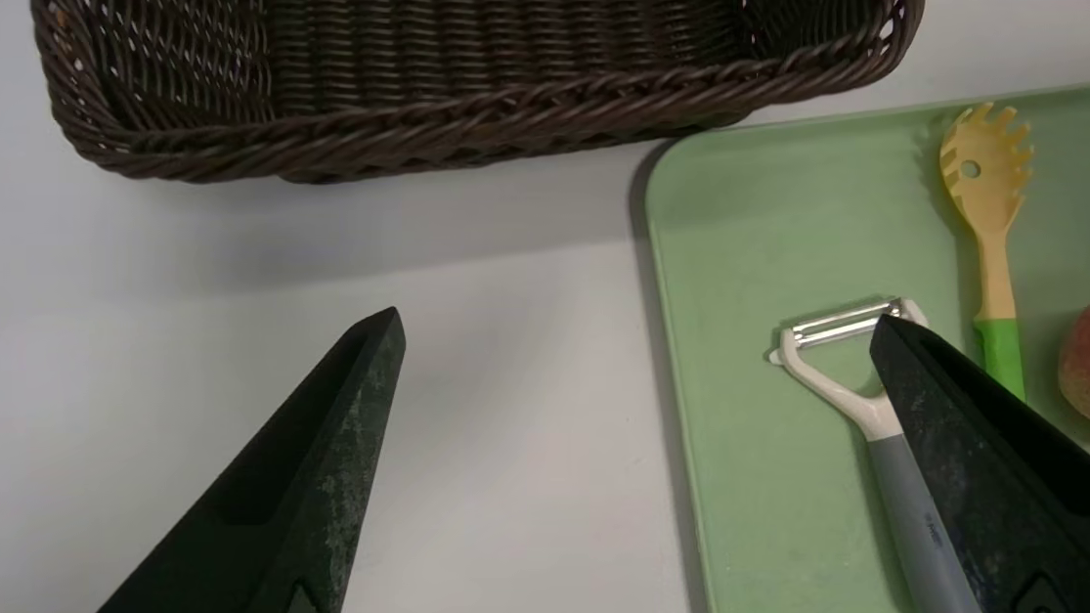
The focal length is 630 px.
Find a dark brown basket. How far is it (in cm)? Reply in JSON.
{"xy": [318, 89], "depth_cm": 30.6}
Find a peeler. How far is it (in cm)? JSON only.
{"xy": [947, 609], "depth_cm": 25.1}
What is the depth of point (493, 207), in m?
0.305
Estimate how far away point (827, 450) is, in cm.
28.1
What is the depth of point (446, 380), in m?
0.292
